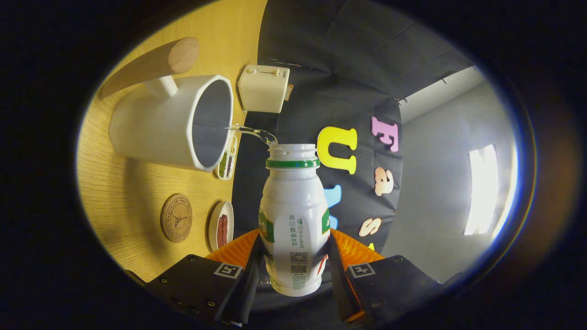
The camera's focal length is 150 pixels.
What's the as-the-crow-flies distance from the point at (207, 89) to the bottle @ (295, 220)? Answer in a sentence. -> The actual distance between the point at (207, 89) and the bottle @ (295, 220) is close to 13 cm.
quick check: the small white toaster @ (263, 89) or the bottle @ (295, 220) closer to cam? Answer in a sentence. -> Of the small white toaster @ (263, 89) and the bottle @ (295, 220), the camera is closer to the bottle.
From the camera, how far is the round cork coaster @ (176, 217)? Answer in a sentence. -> The distance from the camera to the round cork coaster @ (176, 217) is 16 cm.
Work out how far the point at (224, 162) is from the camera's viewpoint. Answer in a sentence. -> Relative to the camera, the point at (224, 162) sits at a depth of 40 cm.
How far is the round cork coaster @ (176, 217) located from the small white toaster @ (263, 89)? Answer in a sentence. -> The direct distance between the round cork coaster @ (176, 217) and the small white toaster @ (263, 89) works out to 46 cm.
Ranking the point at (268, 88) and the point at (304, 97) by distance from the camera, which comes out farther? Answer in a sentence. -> Of the point at (268, 88) and the point at (304, 97), the camera is farther from the point at (304, 97).
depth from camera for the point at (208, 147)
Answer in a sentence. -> Measured from the camera, the point at (208, 147) is 11 cm away.
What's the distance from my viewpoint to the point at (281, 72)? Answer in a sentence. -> The range from the camera to the point at (281, 72) is 39 cm.
